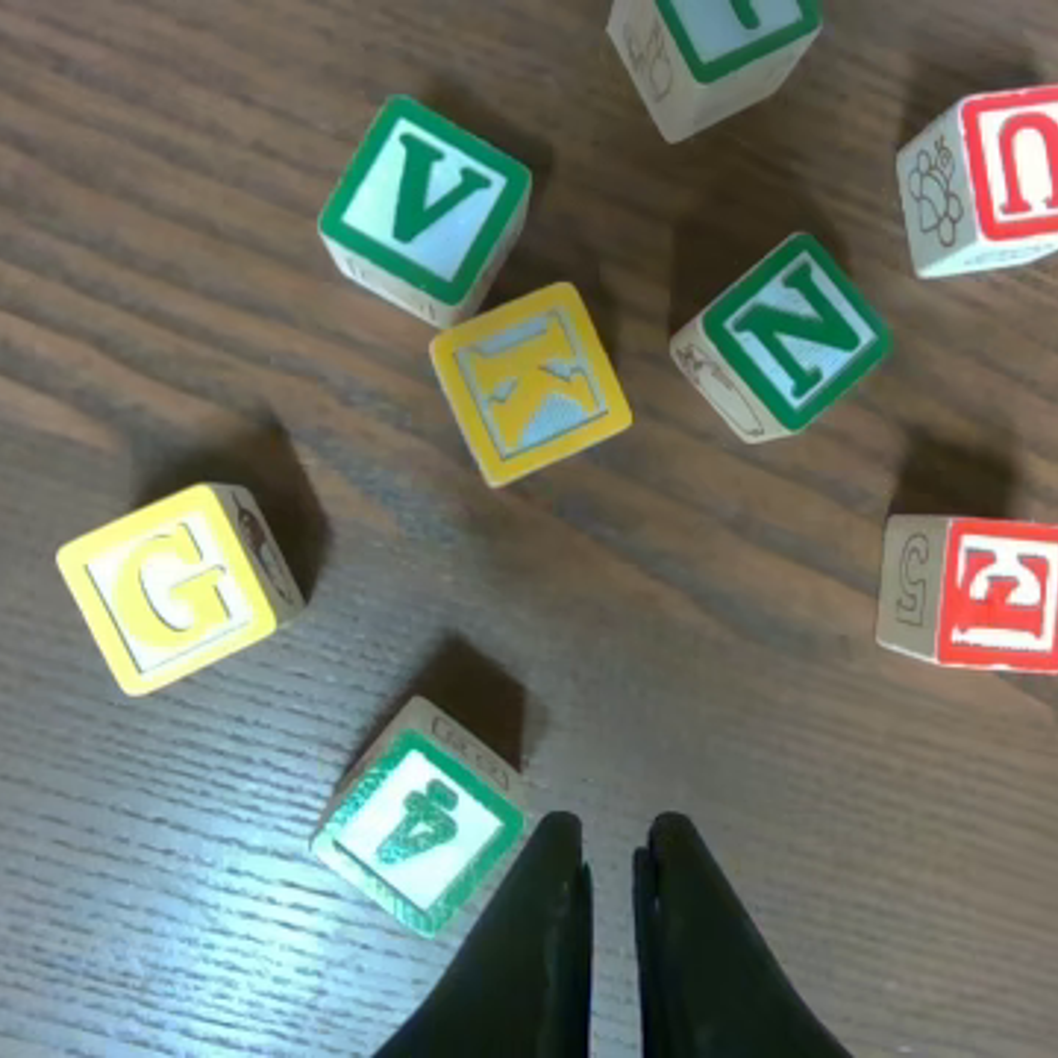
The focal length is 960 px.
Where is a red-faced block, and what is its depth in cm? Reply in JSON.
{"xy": [974, 571], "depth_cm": 19.1}
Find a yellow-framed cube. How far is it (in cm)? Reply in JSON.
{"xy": [183, 589], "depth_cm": 17.1}
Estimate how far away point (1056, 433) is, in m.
0.226
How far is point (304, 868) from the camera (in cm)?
20.5
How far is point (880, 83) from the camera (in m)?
0.219
